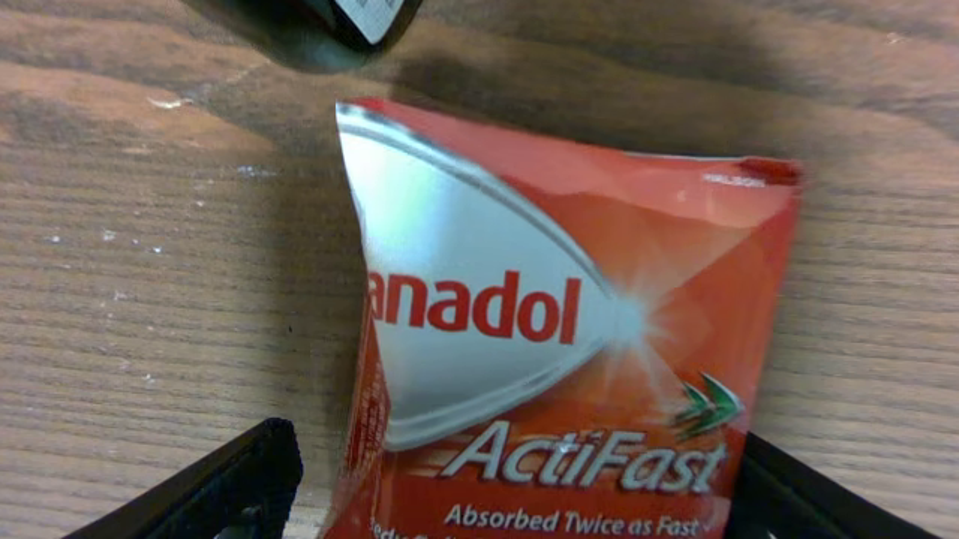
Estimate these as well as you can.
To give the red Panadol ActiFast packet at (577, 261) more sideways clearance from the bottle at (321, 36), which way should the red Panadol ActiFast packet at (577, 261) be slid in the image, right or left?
Right.

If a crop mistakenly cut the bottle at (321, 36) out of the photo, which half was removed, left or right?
Left.

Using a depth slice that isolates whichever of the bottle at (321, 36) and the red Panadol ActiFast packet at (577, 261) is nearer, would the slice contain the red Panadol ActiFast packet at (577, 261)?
Yes.

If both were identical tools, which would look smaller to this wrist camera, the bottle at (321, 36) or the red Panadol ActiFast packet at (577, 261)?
The bottle.

